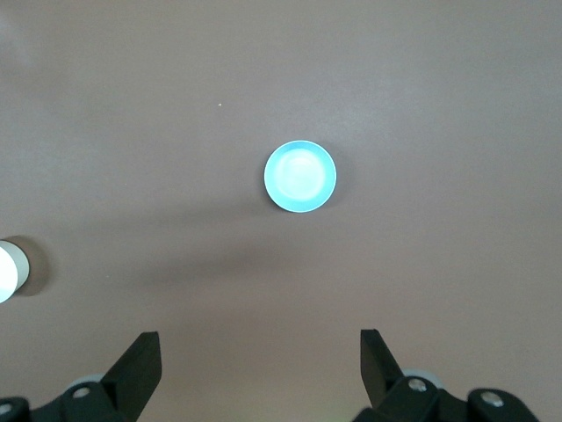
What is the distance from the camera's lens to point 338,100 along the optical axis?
0.587m

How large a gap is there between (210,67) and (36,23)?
30.5cm

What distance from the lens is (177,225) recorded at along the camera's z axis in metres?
0.626

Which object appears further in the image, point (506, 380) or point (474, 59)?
point (506, 380)

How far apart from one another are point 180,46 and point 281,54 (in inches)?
6.82

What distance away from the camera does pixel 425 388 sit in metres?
0.101

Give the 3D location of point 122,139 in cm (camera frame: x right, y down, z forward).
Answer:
(-28.7, -13.0, 60.4)

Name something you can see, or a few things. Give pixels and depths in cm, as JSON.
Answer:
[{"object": "white bowl", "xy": [11, 271], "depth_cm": 59.0}, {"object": "blue bowl", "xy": [300, 177], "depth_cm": 60.1}]

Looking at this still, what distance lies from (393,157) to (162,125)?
414mm

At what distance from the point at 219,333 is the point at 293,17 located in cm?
58.7

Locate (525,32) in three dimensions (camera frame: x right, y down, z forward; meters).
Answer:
(0.406, -0.302, 0.564)

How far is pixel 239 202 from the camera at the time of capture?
0.618 m

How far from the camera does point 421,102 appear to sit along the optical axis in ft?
1.918

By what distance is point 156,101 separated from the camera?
0.592 metres

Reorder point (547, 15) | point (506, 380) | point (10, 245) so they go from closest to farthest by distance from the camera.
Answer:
point (547, 15), point (10, 245), point (506, 380)

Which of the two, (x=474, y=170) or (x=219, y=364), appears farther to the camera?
(x=219, y=364)

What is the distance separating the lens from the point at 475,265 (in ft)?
2.058

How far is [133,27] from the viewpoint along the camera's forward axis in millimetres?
574
